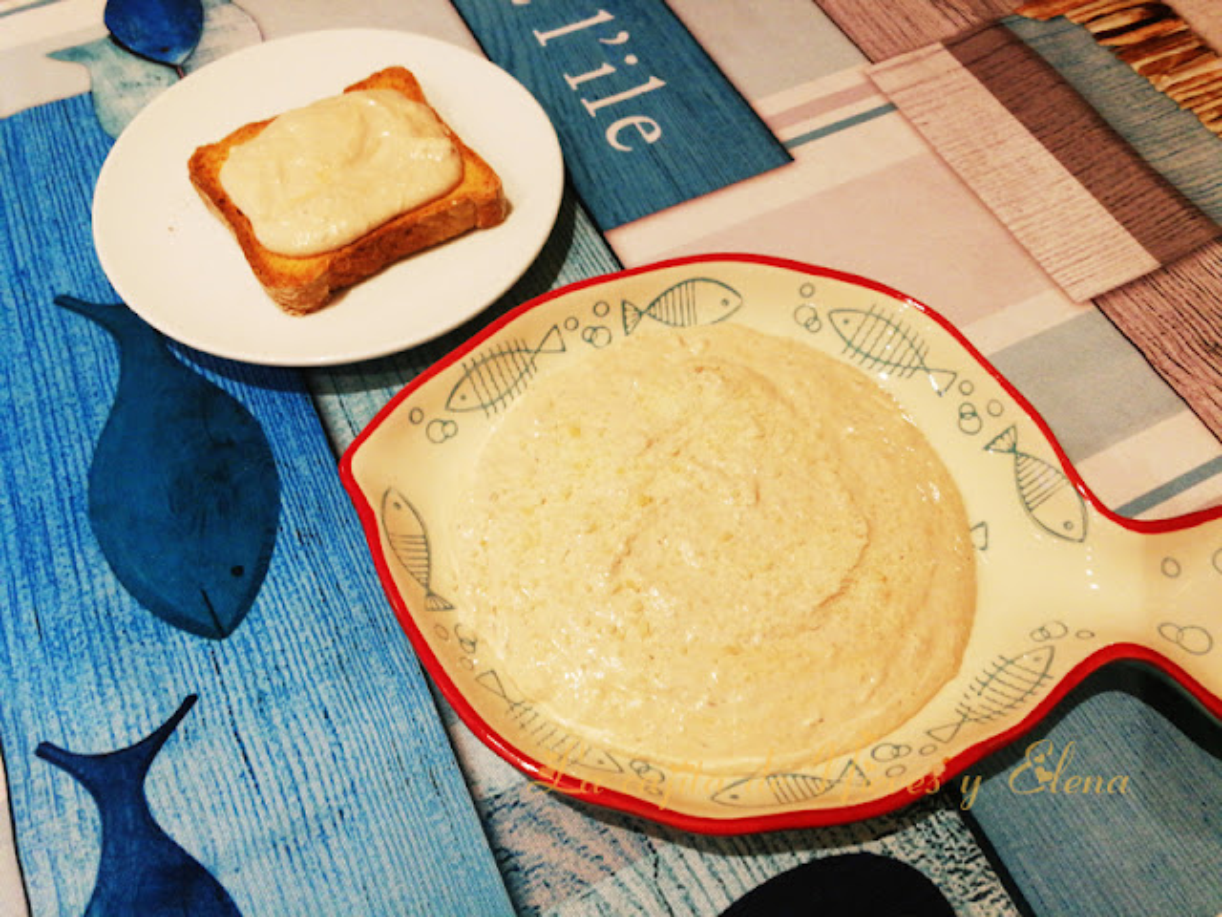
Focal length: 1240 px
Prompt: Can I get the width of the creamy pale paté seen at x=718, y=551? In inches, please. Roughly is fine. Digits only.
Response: 6

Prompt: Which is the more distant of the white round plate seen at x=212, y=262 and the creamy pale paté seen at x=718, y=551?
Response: white round plate

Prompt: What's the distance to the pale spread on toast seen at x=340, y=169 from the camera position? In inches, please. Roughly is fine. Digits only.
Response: 16

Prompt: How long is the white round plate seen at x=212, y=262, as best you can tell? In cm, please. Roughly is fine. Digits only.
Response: 16

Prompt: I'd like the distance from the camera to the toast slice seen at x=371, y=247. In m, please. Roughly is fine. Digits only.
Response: 0.40

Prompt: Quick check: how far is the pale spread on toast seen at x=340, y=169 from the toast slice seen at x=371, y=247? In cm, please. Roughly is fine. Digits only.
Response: 3

